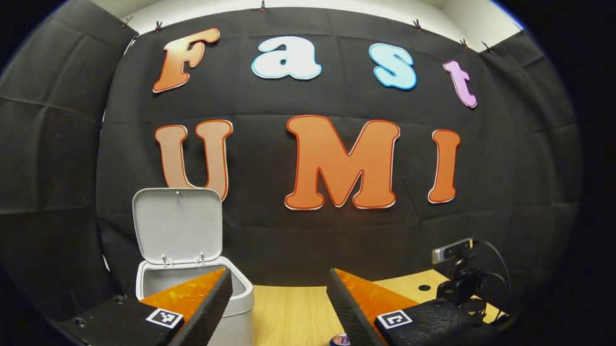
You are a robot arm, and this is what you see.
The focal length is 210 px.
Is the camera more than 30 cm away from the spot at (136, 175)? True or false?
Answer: True.
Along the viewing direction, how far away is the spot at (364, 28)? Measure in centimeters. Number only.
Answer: 69.0
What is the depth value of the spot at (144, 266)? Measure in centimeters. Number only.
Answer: 32.8
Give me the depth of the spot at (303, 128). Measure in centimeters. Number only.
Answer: 67.2
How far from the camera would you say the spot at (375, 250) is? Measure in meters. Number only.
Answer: 0.735
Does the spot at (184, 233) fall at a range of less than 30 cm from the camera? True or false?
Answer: False.
